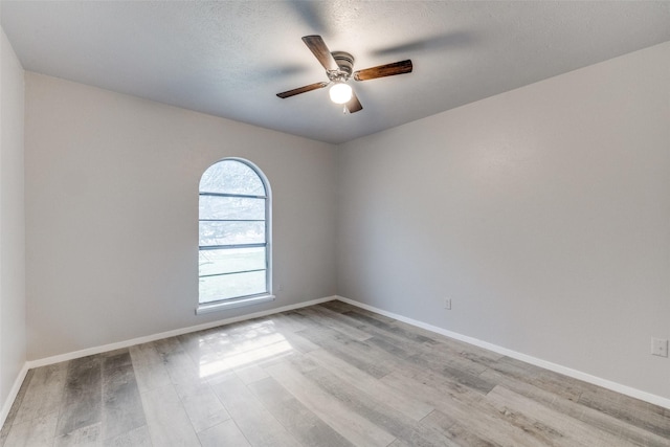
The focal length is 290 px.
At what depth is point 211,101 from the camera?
3.12 m

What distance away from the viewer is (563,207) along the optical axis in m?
2.57

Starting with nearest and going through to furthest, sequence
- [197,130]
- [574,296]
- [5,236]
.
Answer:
[5,236] → [574,296] → [197,130]

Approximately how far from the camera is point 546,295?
8.75ft

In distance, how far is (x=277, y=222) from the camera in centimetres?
422

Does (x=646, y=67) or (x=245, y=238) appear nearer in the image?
(x=646, y=67)

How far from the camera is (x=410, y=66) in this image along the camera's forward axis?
195 centimetres

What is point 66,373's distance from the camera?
2.51 metres

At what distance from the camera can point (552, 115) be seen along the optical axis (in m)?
2.62

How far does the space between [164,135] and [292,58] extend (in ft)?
6.10

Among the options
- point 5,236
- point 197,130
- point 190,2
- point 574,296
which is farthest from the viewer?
point 197,130

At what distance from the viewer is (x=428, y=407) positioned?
209cm

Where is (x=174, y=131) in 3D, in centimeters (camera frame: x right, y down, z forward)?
(-183, -105, 332)

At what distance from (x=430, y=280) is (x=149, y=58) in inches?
139

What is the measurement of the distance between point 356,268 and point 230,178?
89.2 inches

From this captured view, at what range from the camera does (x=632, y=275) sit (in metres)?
2.24

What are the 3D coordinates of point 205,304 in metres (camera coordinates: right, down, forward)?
(-1.62, 1.01, 3.65)

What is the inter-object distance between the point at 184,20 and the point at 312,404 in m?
2.76

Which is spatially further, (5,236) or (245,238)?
(245,238)

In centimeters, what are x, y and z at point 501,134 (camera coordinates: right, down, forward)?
(169, -90, 295)

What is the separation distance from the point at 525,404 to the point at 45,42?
4391 millimetres

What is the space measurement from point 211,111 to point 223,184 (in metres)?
0.91

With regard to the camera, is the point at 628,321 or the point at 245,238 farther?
the point at 245,238
